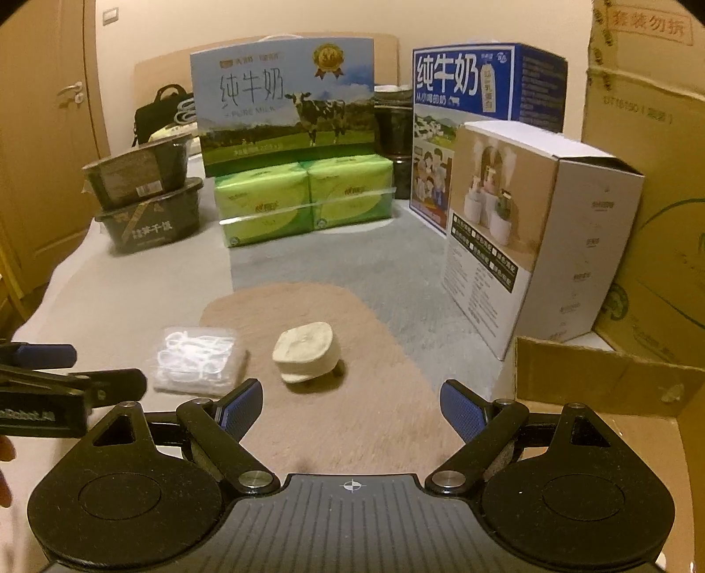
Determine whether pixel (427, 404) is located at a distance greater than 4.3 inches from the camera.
Yes
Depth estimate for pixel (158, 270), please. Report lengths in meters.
It's 0.411 meters away.
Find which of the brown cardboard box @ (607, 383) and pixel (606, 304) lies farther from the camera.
Pixel (606, 304) sits farther back.
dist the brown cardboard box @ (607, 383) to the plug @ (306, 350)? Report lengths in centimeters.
It comes to 23.5 centimeters.
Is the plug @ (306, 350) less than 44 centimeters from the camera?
Yes
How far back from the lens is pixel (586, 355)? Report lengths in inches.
Roughly 7.3 inches from the viewpoint.
